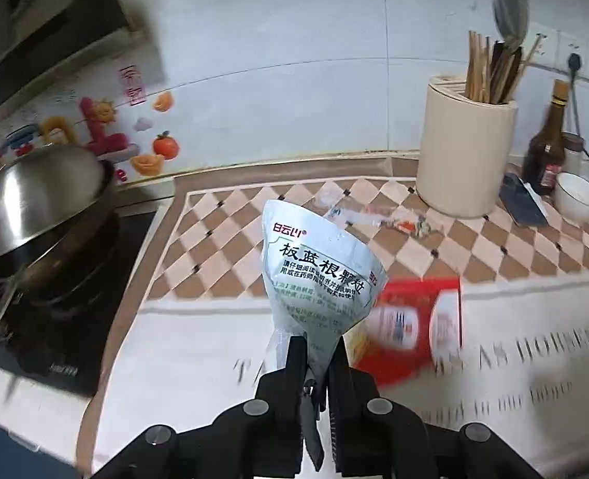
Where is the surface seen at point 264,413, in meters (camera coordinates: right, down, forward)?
(-0.008, 0.044, 0.073)

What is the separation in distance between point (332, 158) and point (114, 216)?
17.12 inches

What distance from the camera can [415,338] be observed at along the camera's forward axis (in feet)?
1.163

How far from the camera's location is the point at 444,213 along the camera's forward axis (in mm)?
509

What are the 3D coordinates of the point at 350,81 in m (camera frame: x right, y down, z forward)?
(0.098, -0.290, 0.527)

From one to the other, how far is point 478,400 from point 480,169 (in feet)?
1.145

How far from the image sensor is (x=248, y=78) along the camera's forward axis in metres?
0.528

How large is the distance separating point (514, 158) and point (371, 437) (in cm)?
72.1

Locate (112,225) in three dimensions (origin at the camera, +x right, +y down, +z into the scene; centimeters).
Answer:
(-32.4, -2.9, 50.1)

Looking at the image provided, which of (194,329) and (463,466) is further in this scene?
(194,329)

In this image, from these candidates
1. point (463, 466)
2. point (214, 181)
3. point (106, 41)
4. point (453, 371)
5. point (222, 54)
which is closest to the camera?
point (463, 466)

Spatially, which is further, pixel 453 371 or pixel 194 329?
pixel 194 329

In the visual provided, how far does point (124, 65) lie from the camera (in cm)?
49.2

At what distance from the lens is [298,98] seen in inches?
21.89

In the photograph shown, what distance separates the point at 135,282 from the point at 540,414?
0.619m

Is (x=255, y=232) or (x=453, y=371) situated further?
(x=255, y=232)

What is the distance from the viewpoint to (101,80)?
50.6cm

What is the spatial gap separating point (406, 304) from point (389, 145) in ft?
1.165

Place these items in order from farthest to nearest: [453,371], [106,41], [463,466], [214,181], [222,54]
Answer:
[214,181]
[222,54]
[106,41]
[453,371]
[463,466]

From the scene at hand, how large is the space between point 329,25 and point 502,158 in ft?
1.200

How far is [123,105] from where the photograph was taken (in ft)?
1.809

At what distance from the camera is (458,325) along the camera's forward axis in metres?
0.356

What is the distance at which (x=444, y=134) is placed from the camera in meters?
0.429
